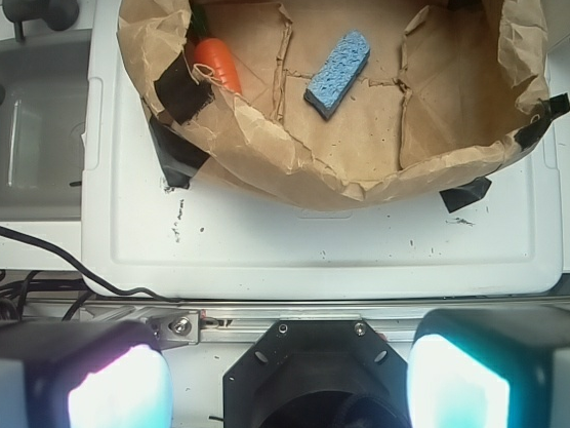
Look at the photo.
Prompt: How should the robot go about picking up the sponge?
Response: It should reach in from above and squeeze the sponge gently by its long sides, keeping clear of the paper around it.

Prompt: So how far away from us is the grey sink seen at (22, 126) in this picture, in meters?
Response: 0.358 m

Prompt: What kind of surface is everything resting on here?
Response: Things are resting on a white, plastic-looking surface with rounded corners, next to a grey sink.

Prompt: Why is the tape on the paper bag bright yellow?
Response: The tape on the paper bag is actually black, not yellow.

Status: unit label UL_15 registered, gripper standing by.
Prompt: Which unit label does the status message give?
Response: The unit label is UL_15.

